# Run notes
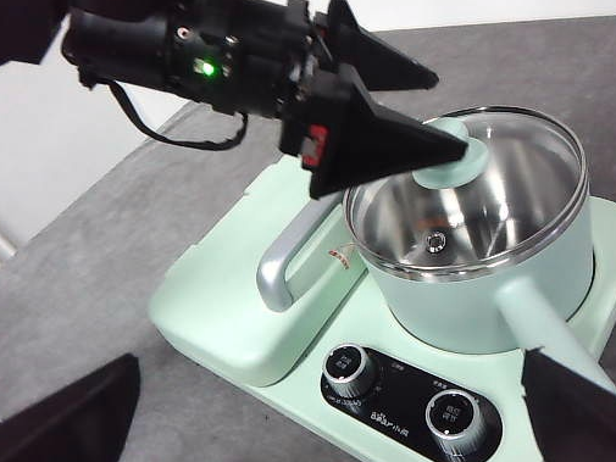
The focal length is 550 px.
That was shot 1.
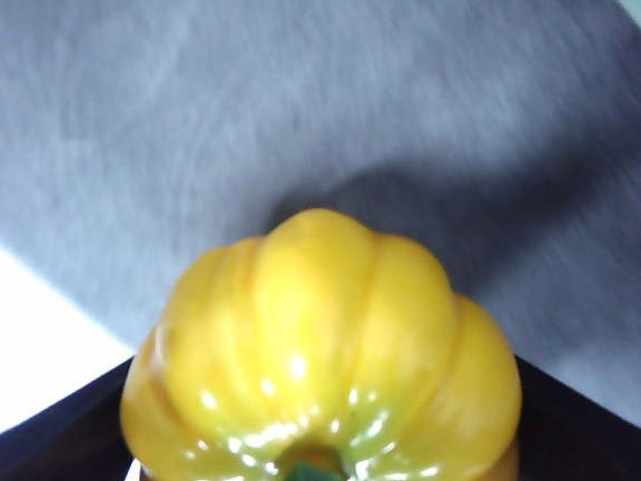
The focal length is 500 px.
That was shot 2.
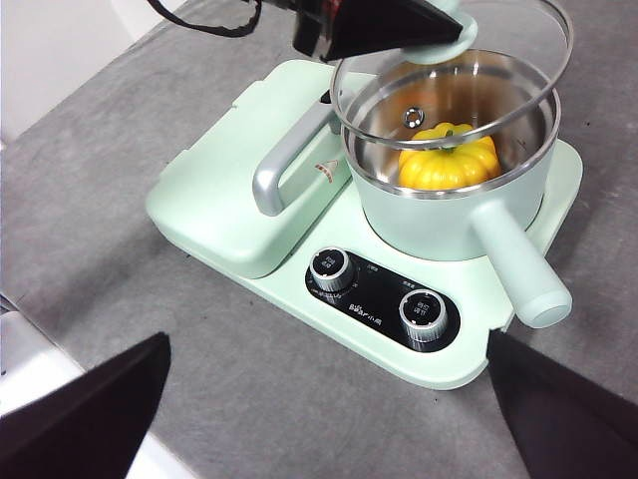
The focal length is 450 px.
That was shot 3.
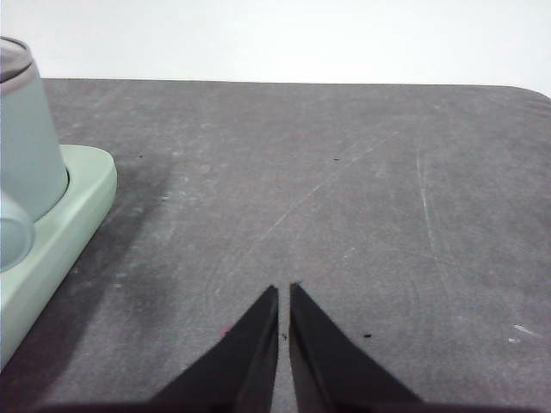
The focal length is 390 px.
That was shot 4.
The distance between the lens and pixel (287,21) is 24.6 inches.
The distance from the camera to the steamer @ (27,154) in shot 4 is 9.3 inches.
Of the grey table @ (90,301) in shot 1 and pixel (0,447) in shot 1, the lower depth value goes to pixel (0,447) in shot 1.
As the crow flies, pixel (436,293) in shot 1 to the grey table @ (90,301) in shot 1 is 20.1 inches.
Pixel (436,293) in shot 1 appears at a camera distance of 13.0 inches.
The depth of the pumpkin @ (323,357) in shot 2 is 3.2 inches.
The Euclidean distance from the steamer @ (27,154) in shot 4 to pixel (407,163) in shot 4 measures 14.2 inches.
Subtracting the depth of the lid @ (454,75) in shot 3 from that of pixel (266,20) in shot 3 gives 16.6 inches.
